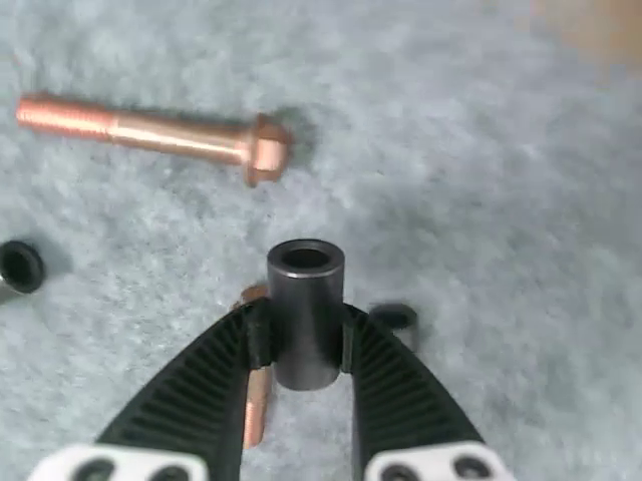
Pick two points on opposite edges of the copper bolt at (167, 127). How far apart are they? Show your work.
Actual size ≈ 7.6 cm
Endpoints: (30, 93), (288, 158)
Size in pixels = √((288 - 30)² + (158 - 93)²) = 266 px
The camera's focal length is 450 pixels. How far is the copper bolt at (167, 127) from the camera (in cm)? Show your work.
Distance from the camera = focal length · actual size / size in pixels = 450 · 7.6 / 266 = 12.9 cm
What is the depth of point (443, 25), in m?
0.121
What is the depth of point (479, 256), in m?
0.153
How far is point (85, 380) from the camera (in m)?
0.176
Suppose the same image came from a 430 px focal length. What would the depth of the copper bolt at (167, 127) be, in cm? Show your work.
Distance from the camera = focal length · actual size / size in pixels = 430 · 7.6 / 266 = 12.3 cm
